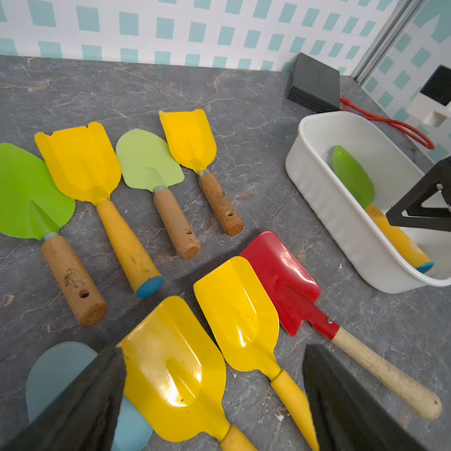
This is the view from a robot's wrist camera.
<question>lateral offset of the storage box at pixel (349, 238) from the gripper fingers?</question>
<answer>It's 17.0 centimeters right.</answer>
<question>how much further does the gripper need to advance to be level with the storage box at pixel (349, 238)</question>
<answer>Approx. 20.3 centimeters.</answer>
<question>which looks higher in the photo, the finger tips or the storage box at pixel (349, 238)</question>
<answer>The storage box at pixel (349, 238) is higher in the photo.</answer>
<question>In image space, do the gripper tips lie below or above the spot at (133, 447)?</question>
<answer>In the picture, the gripper tips are above the spot at (133, 447).</answer>
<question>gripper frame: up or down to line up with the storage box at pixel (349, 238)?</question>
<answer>The gripper should go down.</answer>
